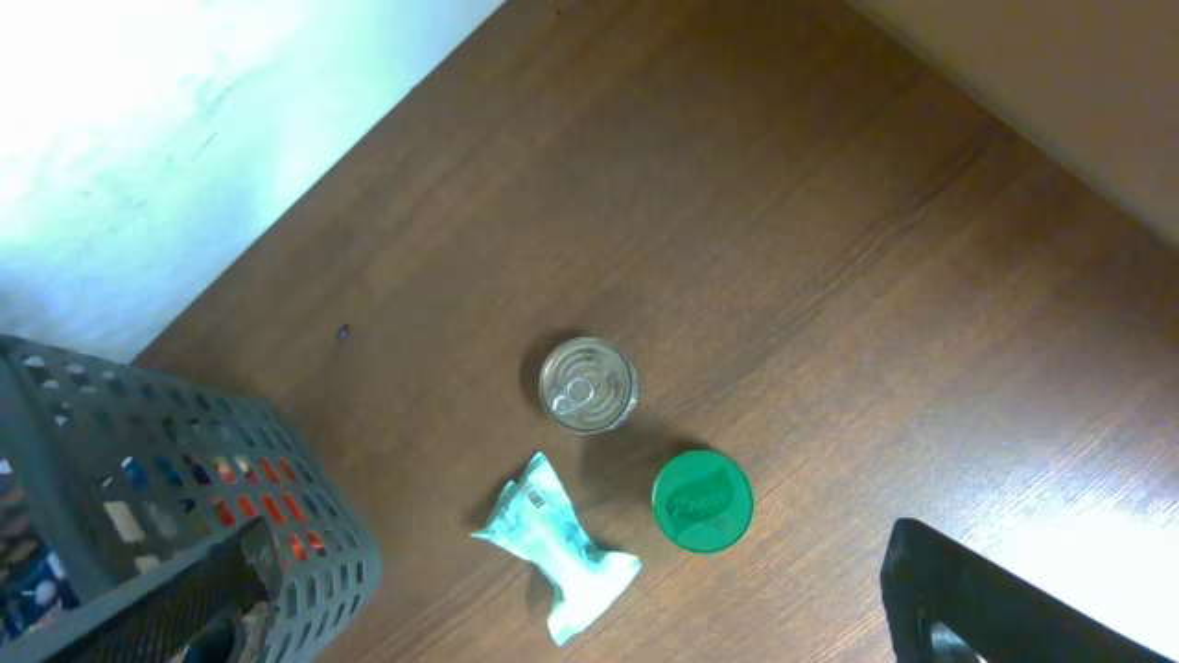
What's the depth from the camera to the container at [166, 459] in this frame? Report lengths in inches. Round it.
About 14 inches.
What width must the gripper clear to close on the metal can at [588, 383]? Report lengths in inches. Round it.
About 3 inches.
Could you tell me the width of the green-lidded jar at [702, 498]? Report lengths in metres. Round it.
About 0.06 metres.
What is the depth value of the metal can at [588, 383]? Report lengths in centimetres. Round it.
About 47 centimetres.
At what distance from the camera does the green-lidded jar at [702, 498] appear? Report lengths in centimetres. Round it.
About 39 centimetres.
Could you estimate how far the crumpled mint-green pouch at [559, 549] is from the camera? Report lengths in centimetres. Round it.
About 44 centimetres.
